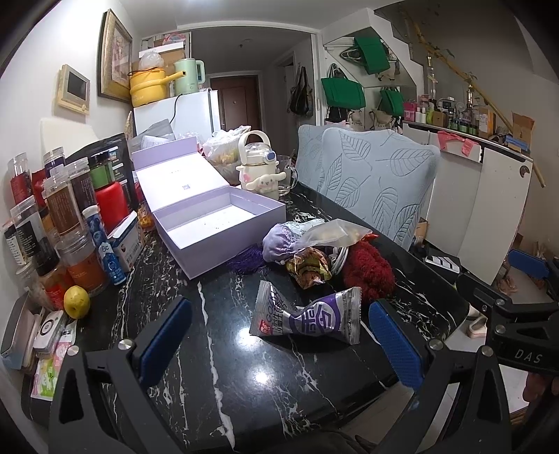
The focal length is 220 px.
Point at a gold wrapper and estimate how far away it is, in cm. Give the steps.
Pixel: (309, 267)
Edges: (293, 276), (326, 259)
Size in pixels = √((326 - 293)² + (276 - 259)²) = 37 px
True size ≈ 4.8 cm
Distance from the camera = focal length · true size / size in pixels = 220 · 4.8 / 37 = 28.5 cm
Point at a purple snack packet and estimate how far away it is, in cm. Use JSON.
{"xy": [307, 316], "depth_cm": 20.4}
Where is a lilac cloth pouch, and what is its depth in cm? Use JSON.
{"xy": [280, 241], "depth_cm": 32.5}
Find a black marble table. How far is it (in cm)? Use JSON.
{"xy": [217, 349], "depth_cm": 21.7}
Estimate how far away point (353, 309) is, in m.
0.217
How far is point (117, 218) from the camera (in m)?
0.385
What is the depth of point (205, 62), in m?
2.274
